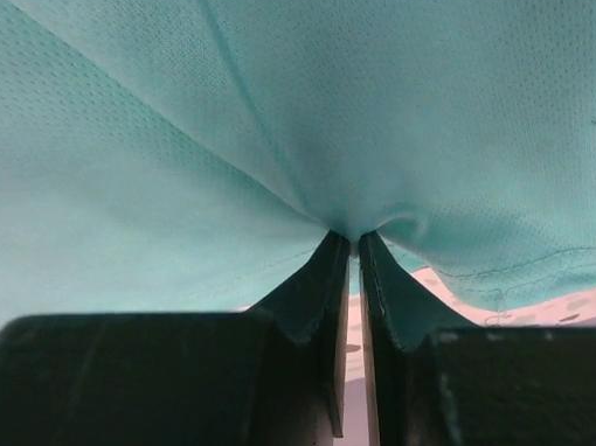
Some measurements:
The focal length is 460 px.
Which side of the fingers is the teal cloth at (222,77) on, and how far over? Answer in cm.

Left 2.8 cm.

